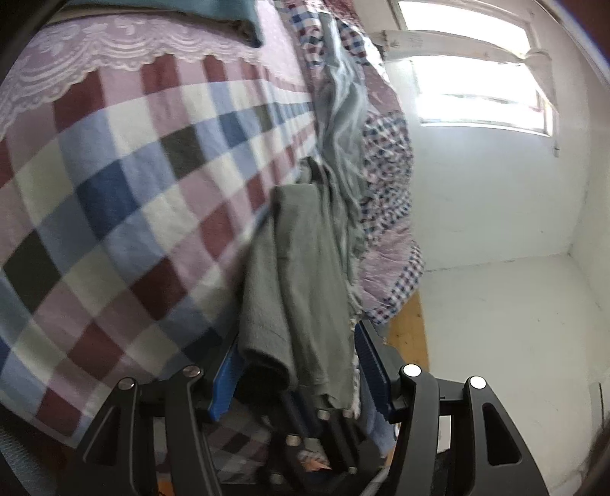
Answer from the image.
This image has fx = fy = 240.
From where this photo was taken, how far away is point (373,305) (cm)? Around 101.6 cm.
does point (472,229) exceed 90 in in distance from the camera No.
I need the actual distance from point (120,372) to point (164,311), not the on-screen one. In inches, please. That's roughly 1.7 in.
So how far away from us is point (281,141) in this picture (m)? About 0.201 m from the camera.
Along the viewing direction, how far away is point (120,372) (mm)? 83 mm from the camera.
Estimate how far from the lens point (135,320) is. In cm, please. 8.8 cm.
